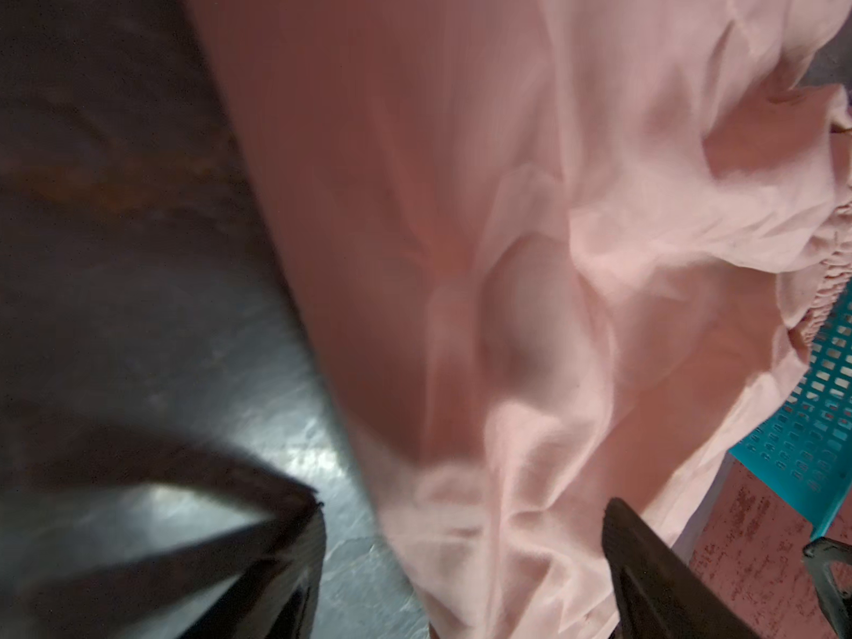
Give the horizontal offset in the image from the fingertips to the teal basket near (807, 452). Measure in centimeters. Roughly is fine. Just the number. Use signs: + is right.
33
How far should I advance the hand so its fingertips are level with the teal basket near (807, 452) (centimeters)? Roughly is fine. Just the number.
19
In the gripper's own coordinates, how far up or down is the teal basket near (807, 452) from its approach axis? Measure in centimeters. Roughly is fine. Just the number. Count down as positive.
18
